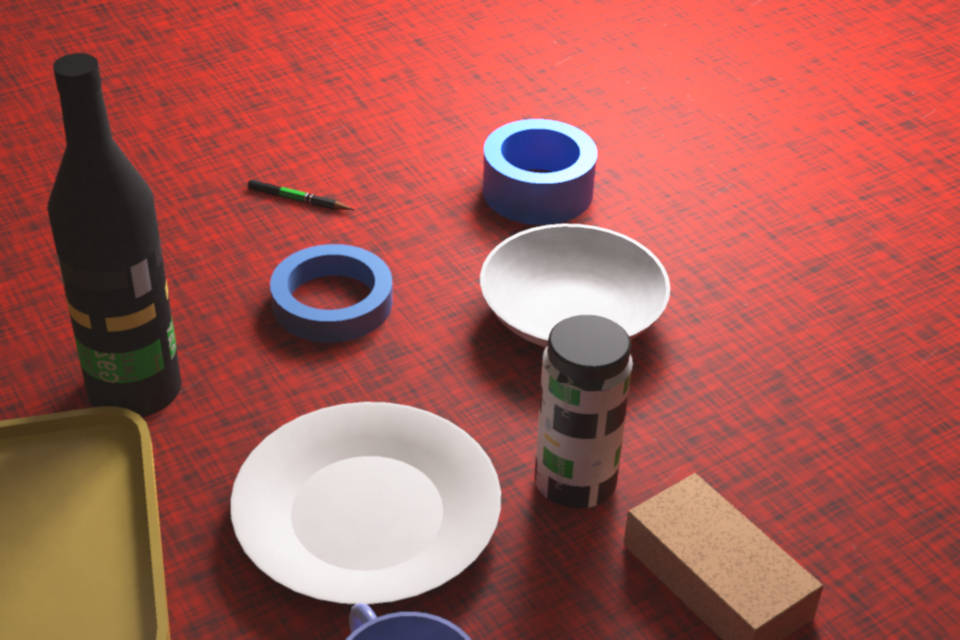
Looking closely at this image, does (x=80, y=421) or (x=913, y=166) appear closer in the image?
(x=80, y=421)

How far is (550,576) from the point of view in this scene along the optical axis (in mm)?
1030

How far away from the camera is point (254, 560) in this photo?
100.7cm

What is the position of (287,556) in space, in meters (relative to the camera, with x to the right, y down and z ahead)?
(-0.138, 0.169, 1.023)

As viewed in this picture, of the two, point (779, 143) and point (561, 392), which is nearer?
point (561, 392)

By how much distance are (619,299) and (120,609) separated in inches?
19.97

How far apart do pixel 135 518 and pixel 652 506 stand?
1.247ft

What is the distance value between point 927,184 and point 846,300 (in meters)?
0.22

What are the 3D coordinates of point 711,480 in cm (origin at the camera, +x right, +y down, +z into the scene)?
(17.9, 12.4, 110.5)

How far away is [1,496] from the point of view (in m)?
1.07

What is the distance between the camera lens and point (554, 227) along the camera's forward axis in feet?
4.21

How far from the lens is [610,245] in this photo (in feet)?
4.20

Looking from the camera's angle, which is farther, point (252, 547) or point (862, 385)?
point (862, 385)

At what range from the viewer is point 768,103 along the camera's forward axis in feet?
4.99

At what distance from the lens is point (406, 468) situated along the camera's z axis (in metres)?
1.10

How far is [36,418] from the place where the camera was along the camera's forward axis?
111.5 centimetres

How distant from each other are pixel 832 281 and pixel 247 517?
22.76 inches

